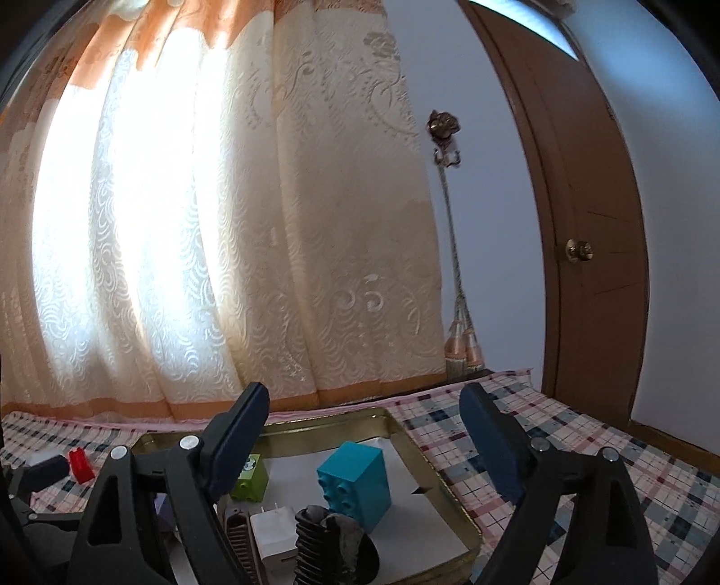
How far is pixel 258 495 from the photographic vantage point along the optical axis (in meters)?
0.193

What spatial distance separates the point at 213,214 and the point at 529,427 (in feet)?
1.641

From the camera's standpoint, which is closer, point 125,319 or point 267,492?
point 267,492

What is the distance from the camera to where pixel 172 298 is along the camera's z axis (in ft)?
1.007

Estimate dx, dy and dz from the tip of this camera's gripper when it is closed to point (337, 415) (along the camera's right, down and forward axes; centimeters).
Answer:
(-2.8, 7.4, 14.7)

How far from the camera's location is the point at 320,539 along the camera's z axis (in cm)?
10.7

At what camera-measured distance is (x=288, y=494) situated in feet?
0.675

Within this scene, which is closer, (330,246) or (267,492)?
(267,492)

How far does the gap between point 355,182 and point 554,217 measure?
1.727 feet

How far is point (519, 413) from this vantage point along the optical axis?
0.293 meters

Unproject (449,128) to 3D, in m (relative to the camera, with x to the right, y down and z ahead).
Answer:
(0.158, -0.333, 0.408)

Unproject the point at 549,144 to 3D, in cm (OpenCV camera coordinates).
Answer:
(50.1, -44.6, 51.8)

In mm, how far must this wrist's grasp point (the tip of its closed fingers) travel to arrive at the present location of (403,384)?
308

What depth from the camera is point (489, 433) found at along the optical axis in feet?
0.258

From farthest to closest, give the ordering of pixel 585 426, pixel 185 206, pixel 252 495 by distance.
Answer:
pixel 185 206, pixel 585 426, pixel 252 495

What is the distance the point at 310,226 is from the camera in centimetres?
33.8

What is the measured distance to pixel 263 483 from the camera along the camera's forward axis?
20.9 cm

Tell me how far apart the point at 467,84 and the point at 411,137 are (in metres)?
0.338

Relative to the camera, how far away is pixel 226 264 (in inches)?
13.53

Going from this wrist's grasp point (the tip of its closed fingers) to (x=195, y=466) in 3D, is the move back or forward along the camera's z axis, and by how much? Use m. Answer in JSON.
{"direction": "back", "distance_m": 0.070}

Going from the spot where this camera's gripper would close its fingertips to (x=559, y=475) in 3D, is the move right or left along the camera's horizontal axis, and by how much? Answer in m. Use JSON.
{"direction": "right", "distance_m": 0.054}

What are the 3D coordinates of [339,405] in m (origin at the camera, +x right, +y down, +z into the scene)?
(-0.035, 0.142, 0.397)

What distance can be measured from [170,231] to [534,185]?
0.720 meters

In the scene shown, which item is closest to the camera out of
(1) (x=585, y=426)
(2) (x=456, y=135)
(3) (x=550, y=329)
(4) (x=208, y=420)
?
(1) (x=585, y=426)

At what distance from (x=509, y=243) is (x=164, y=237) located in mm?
608

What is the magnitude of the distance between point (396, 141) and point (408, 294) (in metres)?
0.225

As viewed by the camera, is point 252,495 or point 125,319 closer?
point 252,495
